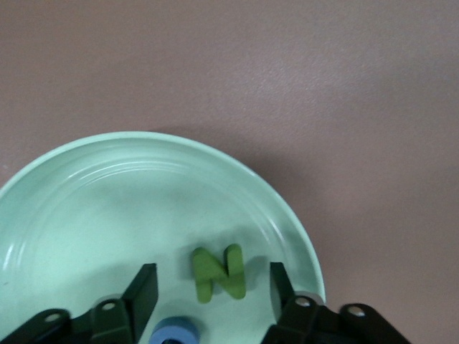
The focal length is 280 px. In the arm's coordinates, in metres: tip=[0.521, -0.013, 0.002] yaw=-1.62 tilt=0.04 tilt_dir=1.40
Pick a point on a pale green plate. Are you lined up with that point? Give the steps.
Pale green plate: at (87, 194)
Spot straight below the gripper: (212, 274)
Offset right in the picture ≈ -0.073 m
Offset up in the picture ≈ 0.047 m
Picture right, in the arm's axes = (cos(yaw), sin(yaw)) = (cos(-1.62), sin(-1.62)) = (-0.049, -0.999)
Picture up, in the arm's axes = (-sin(yaw), cos(yaw)) = (0.999, -0.049)
Move = offset right · picture right + offset up · picture up = -0.073 · (-0.049, -0.999) + 0.047 · (0.999, -0.049) = (0.051, 0.071) m
Target = tip + move = (0.521, -0.013) + (0.051, 0.071) = (0.572, 0.058) m
Distance to move = √(0.051² + 0.071²) = 0.087 m
Lined up (within 0.02 m)? 0.087 ≥ 0.02, so no
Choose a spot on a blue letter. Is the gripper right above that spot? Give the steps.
Blue letter: at (173, 332)
Spot straight below the gripper: (212, 274)
Offset right in the picture ≈ -0.025 m
Offset up in the picture ≈ -0.037 m
Picture right, in the arm's axes = (cos(yaw), sin(yaw)) = (cos(-1.62), sin(-1.62)) = (-0.049, -0.999)
Picture up, in the arm's axes = (-sin(yaw), cos(yaw)) = (0.999, -0.049)
Move = offset right · picture right + offset up · picture up = -0.025 · (-0.049, -0.999) + (-0.037) · (0.999, -0.049) = (-0.036, 0.027) m
Target = tip + move = (0.521, -0.013) + (-0.036, 0.027) = (0.485, 0.014) m
Distance to move = √((-0.036)² + 0.027²) = 0.045 m
Lined up (within 0.02 m)? 0.045 ≥ 0.02, so no
